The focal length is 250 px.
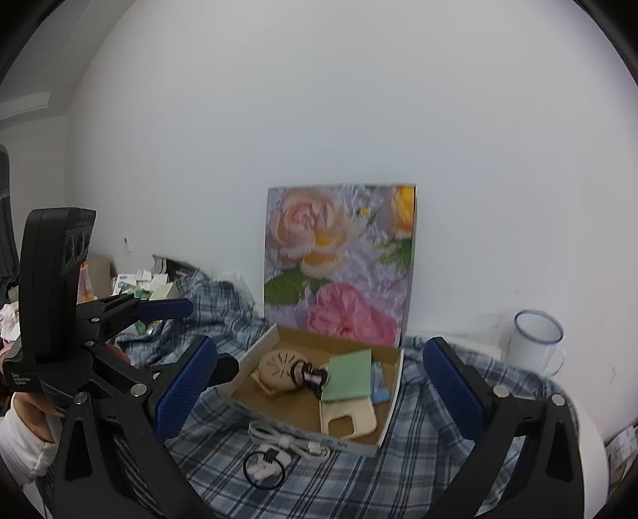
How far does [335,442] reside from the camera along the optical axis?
23.6 cm

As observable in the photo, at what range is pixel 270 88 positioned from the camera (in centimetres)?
42.4

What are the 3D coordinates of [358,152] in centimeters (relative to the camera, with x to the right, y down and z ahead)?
(7.5, -20.8, 41.0)

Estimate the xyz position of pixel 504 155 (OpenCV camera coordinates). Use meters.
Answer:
(0.326, -0.194, 0.303)

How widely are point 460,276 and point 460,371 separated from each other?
1.309 feet

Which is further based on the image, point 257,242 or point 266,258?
point 257,242

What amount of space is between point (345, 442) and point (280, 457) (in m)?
0.08

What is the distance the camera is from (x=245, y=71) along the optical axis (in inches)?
16.84

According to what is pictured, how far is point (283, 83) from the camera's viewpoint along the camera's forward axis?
0.41 metres

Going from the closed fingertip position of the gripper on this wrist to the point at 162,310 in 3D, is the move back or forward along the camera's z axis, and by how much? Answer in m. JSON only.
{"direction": "forward", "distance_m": 0.056}

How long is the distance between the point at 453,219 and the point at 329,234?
23.0cm

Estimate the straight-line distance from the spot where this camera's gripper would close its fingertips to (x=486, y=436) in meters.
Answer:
0.10

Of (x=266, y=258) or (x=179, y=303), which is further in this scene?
(x=266, y=258)

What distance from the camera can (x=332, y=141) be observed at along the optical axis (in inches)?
16.55

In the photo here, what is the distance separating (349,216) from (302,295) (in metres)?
0.18

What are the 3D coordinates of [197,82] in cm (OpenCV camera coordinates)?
(-33.8, -51.6, 48.2)

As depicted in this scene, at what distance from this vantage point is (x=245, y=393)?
13.46 inches

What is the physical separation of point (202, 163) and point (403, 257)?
541mm

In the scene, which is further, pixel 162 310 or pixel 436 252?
pixel 436 252

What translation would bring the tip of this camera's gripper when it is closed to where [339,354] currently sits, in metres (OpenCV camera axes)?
(0.037, 0.118, 0.286)

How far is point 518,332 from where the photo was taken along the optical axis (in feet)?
0.95

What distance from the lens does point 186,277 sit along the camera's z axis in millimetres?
610

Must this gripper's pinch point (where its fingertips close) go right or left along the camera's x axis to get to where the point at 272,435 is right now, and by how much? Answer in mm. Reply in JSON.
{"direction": "left", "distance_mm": 59}

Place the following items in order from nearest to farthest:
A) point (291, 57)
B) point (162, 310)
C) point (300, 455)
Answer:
1. point (162, 310)
2. point (300, 455)
3. point (291, 57)

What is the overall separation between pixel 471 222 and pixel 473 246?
44mm

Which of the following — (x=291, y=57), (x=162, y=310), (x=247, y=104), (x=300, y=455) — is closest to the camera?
(x=162, y=310)

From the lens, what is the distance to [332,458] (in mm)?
236
